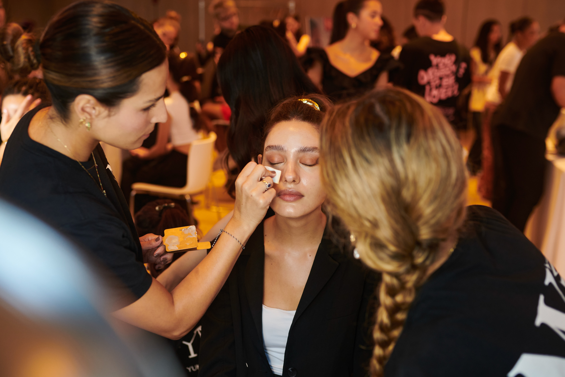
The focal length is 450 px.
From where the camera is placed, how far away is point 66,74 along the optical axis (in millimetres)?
895

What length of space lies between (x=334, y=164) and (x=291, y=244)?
0.69 metres

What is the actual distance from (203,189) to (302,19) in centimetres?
589

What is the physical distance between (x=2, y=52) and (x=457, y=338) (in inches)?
88.8

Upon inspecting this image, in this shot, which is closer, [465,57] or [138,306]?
[138,306]

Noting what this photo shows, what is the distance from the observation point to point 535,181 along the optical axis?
111 inches

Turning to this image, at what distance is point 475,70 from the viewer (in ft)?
18.5

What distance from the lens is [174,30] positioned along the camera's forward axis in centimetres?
431

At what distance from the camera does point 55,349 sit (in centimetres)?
99

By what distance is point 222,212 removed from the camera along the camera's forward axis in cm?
423

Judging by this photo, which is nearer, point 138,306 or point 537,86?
point 138,306

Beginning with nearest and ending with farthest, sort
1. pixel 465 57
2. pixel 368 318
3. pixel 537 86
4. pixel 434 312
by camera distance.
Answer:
1. pixel 434 312
2. pixel 368 318
3. pixel 537 86
4. pixel 465 57

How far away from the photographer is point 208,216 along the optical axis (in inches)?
163

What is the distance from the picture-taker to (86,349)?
1.01m

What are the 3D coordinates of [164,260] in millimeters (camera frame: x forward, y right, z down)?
(1315, -346, 210)

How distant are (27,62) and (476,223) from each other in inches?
75.3

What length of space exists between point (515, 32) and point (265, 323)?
14.3 ft

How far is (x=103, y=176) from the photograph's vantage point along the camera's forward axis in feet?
3.59

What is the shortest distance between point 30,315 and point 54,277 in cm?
11

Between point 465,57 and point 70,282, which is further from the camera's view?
point 465,57

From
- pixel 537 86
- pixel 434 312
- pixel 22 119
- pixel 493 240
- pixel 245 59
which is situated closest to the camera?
pixel 434 312

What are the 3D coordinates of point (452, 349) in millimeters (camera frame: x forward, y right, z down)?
(681, 259, 245)

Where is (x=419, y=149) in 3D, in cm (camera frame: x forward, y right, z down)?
(73, 22, -6)
